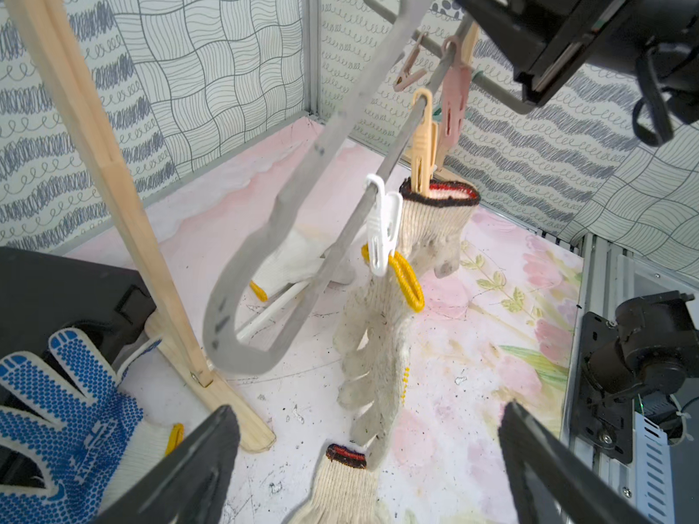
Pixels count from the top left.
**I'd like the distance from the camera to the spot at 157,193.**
Approximately 56.9 cm.

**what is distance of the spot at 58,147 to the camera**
Approximately 42.5 cm.

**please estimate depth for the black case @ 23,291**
Approximately 35.6 cm.

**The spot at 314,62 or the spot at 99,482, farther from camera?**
The spot at 314,62.

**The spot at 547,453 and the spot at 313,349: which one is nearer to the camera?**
The spot at 547,453.

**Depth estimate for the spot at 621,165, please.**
Approximately 49.4 cm.

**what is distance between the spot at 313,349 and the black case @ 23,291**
Approximately 33.0 cm.

